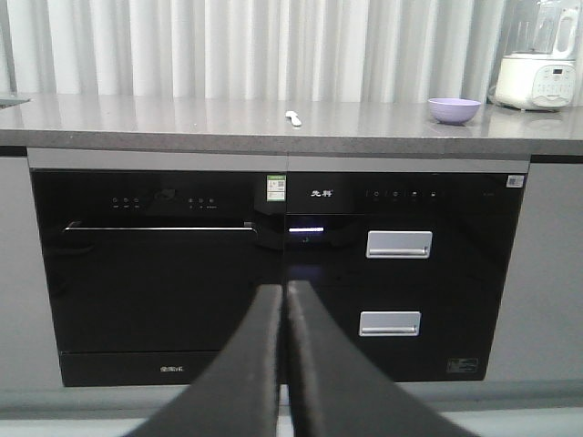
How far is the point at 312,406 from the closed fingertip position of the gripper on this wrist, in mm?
49

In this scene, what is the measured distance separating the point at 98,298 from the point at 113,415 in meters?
0.396

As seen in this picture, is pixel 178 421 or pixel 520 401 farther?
pixel 520 401

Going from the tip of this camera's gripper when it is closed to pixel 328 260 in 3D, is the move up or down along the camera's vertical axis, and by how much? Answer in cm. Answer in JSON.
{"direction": "down", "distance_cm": 12.6}

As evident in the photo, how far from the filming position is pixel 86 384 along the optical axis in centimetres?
123.7

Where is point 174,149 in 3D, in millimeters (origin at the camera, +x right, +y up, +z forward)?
(-242, 110, 1012)

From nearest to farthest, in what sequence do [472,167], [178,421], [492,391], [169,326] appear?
[178,421]
[472,167]
[169,326]
[492,391]

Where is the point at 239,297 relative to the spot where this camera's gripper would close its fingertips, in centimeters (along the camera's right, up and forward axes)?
(-11.1, -22.2, 103.2)

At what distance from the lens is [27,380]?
1224 millimetres

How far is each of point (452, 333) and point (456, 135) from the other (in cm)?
55.5

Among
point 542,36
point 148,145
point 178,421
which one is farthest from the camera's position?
point 542,36

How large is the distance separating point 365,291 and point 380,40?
0.917m

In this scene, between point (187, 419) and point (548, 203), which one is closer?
point (187, 419)

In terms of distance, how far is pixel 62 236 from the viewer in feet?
3.530

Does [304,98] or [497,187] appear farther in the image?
[304,98]

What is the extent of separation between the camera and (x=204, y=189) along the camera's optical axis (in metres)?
1.048

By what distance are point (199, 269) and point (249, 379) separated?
106.8 cm

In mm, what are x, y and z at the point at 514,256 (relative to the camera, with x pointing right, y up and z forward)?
(596, -148, 1170)

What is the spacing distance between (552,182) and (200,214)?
851 mm

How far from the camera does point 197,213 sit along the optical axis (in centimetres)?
106.8

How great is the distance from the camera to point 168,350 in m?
1.201

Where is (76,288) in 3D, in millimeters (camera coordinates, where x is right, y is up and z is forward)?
(-512, -222, 1125)

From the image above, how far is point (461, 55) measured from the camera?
5.266ft

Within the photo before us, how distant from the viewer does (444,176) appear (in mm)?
1064

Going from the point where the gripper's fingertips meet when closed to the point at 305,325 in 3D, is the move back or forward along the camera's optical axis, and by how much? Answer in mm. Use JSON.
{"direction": "back", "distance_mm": 34}

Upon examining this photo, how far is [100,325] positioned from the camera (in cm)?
116.1

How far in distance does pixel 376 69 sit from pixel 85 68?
1036mm
